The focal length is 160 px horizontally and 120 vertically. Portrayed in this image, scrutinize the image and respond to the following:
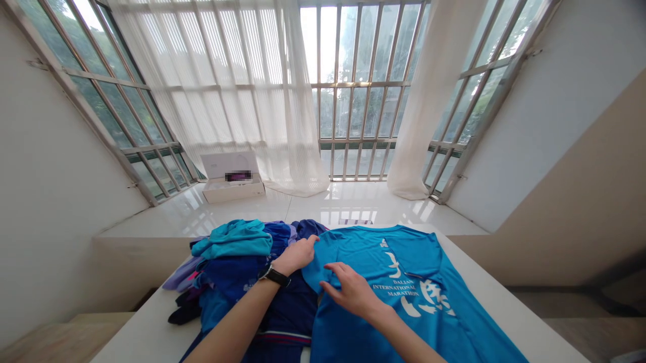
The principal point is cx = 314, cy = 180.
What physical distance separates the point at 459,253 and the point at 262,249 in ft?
2.082

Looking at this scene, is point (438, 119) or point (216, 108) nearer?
point (438, 119)

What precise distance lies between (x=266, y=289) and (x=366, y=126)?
1.170m

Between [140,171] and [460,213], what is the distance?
182.7 cm

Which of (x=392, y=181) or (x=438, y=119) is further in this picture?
(x=392, y=181)

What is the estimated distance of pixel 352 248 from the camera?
536 millimetres

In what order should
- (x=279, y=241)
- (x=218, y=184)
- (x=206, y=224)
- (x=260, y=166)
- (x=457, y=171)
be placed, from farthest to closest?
(x=206, y=224) → (x=260, y=166) → (x=218, y=184) → (x=457, y=171) → (x=279, y=241)

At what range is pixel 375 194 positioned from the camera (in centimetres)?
135.0

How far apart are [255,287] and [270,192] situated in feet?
3.541

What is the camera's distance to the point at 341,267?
378 millimetres

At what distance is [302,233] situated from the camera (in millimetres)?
596

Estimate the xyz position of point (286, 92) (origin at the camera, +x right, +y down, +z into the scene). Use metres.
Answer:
(-0.158, -0.667, 0.889)

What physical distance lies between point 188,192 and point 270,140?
0.924m

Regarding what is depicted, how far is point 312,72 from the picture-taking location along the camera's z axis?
0.861 meters

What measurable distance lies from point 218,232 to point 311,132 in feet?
2.849

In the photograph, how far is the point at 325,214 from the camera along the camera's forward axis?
1553mm

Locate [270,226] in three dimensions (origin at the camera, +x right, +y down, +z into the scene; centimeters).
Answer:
(-14.8, 20.1, 52.6)

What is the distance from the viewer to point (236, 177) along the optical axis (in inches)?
41.40

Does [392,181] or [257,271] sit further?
[392,181]

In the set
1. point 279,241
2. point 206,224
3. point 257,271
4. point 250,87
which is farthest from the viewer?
point 206,224

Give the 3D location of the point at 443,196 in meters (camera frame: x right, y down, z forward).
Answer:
(0.756, 0.121, 0.913)

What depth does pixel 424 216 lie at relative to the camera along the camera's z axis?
1.117 meters

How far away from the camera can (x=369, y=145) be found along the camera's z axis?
1144 mm
